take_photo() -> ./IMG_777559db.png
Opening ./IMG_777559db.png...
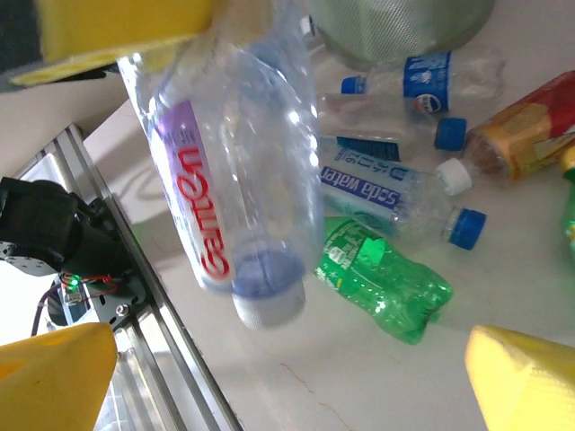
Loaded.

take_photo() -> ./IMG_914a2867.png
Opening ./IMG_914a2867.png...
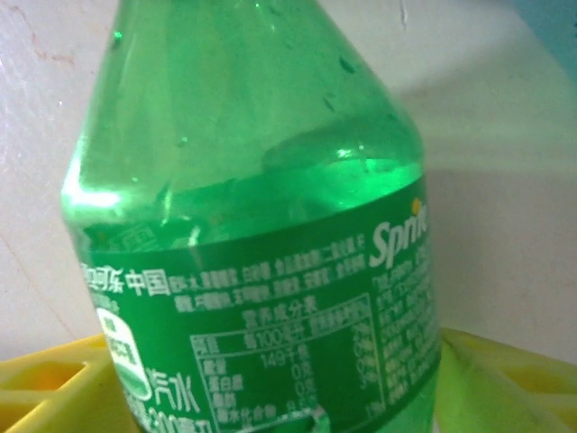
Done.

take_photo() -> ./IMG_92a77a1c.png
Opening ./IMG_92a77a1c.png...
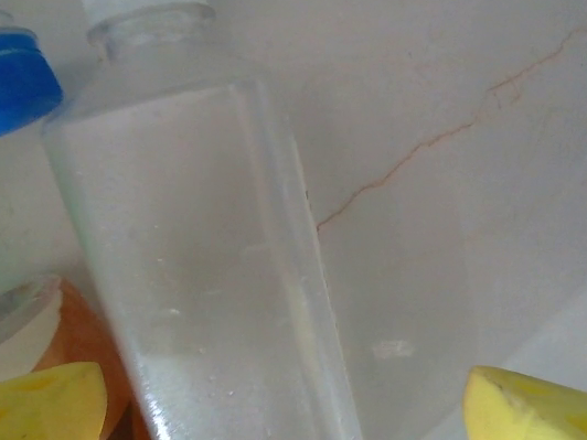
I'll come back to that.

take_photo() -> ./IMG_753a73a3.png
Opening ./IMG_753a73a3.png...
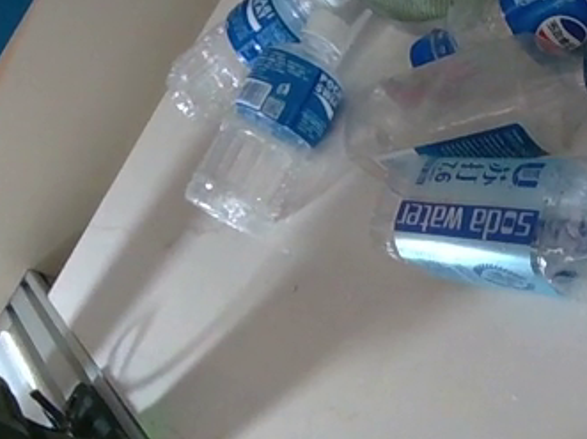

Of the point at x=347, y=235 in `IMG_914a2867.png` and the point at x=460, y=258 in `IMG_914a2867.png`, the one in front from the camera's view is the point at x=347, y=235 in `IMG_914a2867.png`.
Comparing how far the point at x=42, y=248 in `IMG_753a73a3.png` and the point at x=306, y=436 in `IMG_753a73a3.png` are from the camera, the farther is the point at x=42, y=248 in `IMG_753a73a3.png`.
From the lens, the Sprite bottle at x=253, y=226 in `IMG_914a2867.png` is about 2 in away.
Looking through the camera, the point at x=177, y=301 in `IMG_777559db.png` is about 16 in away.
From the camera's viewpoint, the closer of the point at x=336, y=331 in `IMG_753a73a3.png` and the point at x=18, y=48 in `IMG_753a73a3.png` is the point at x=336, y=331 in `IMG_753a73a3.png`.
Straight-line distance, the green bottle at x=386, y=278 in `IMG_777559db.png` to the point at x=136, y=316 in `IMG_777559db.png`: 12 in.
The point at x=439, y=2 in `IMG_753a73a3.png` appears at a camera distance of 17 in.
